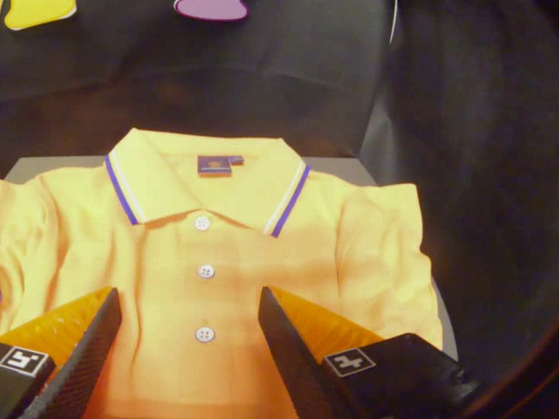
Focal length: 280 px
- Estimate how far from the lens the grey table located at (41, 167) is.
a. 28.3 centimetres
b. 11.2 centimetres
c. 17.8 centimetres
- c. 17.8 centimetres
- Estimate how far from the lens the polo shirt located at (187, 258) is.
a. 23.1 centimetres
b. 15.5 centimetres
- b. 15.5 centimetres
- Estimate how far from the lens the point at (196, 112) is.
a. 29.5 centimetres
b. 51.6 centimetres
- b. 51.6 centimetres
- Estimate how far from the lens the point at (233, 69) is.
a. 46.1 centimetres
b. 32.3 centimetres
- a. 46.1 centimetres
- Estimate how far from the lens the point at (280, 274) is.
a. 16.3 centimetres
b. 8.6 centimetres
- a. 16.3 centimetres
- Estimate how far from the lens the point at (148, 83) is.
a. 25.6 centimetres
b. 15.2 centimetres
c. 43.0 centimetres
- c. 43.0 centimetres
